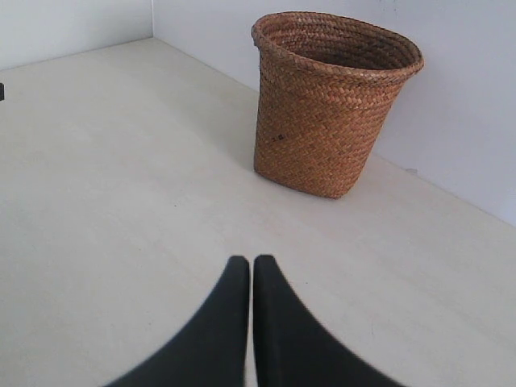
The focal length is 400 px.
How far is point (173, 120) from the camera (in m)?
0.807
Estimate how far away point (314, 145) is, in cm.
59.1
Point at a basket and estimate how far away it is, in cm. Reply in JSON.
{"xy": [322, 121], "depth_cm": 56.1}
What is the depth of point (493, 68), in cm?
58.2
